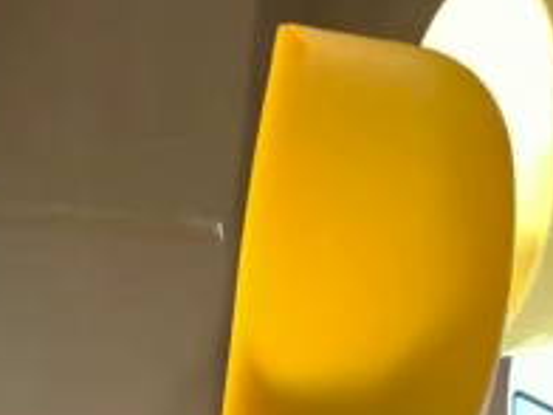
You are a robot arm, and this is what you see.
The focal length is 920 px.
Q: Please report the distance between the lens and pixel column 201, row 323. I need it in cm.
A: 107.8 centimetres.
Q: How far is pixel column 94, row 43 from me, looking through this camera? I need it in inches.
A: 40.5 inches.
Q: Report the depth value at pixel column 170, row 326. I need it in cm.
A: 106.9 centimetres.
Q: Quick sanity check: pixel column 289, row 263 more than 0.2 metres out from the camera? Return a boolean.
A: False
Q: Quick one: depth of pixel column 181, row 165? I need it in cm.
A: 105.9 centimetres.
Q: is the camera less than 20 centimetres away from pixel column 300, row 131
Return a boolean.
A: True
